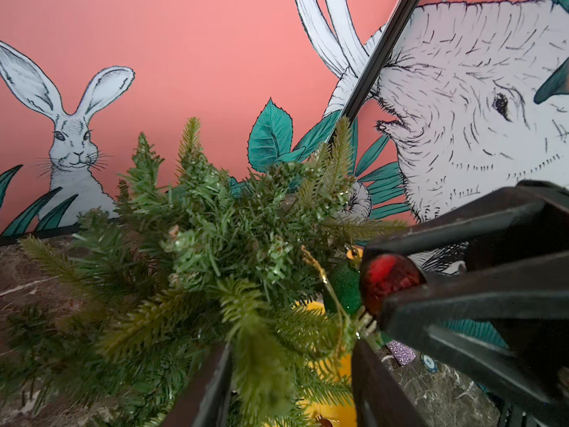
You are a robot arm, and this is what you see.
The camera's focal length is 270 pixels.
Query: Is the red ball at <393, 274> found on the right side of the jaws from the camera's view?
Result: Yes
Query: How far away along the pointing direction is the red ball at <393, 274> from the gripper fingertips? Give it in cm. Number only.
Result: 2.3
